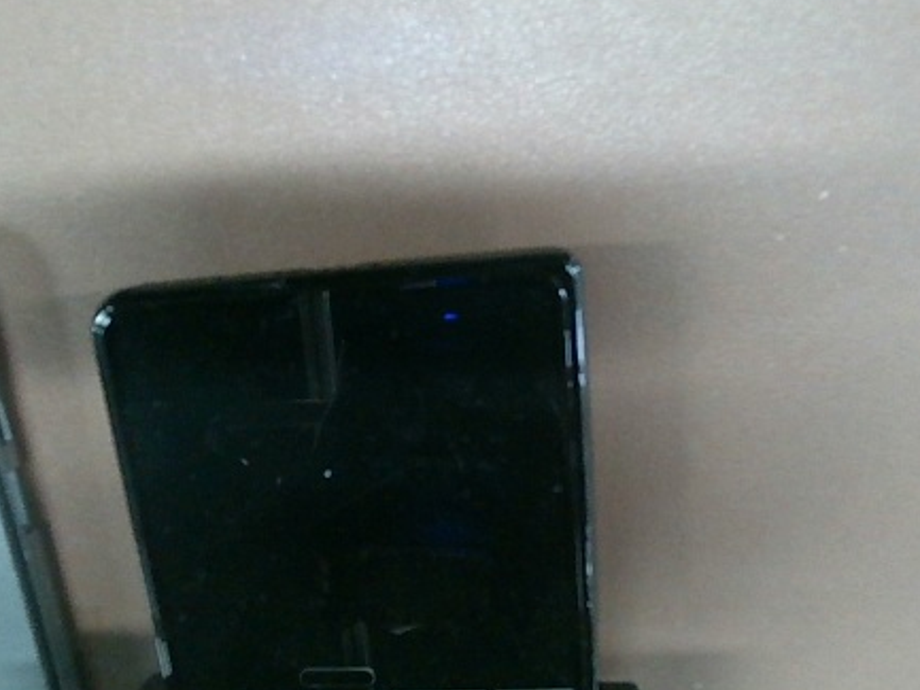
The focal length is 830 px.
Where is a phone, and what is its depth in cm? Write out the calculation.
Pixel: (353, 444)
Opposite edges: (155, 609), (590, 580)
Apparent span = √((590 - 155)² + (609 - 580)²) = 436 px
Physical span ≈ 7.1 cm
Depth = focal length · physical span / apparent span = 830 · 7.1 / 436 = 13.5 cm
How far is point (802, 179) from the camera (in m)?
0.126
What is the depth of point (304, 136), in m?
0.126
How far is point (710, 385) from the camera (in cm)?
13.6
